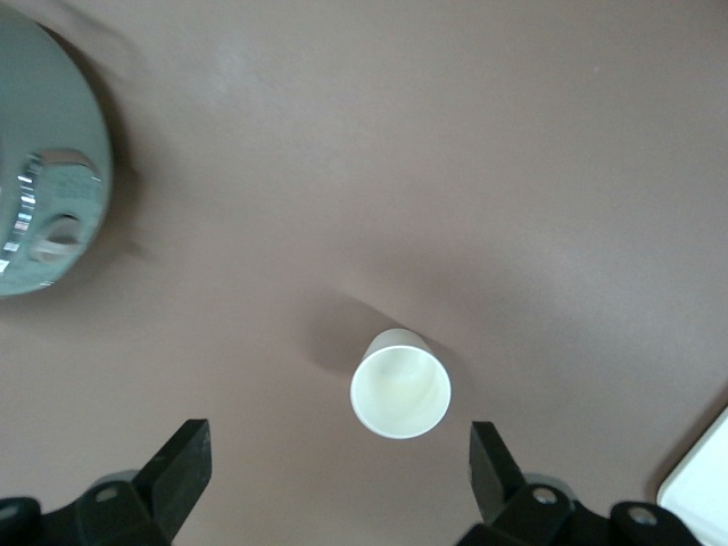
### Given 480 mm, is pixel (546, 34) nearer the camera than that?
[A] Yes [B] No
A

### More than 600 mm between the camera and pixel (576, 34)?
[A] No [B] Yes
A

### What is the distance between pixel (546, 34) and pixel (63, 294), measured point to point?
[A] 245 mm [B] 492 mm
B

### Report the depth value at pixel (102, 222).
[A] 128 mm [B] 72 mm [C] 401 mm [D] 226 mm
C

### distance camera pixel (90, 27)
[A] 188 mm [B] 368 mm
B

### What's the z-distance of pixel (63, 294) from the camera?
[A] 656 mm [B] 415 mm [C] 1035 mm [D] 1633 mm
B

